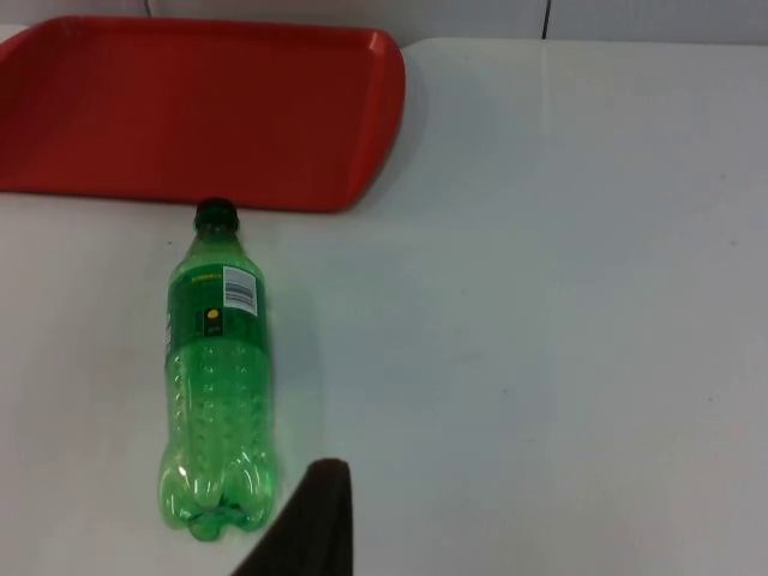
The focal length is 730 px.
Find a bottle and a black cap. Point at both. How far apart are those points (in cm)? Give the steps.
Bottle: at (217, 467), depth ≈ 38.8 cm
Black cap: at (217, 213), depth ≈ 51.6 cm
Difference in the image plane ≈ 15.4 cm
Depth difference = 51.6 - 38.8 = 12.8 cm
Total distance = √(difference in the image plane² + depth difference²) = √(15.4² + 12.8²) = 20.0 cm
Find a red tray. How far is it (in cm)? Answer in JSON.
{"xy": [276, 117], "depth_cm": 65.1}
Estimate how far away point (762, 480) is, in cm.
42.2
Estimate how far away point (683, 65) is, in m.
0.697
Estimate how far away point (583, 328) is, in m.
0.496
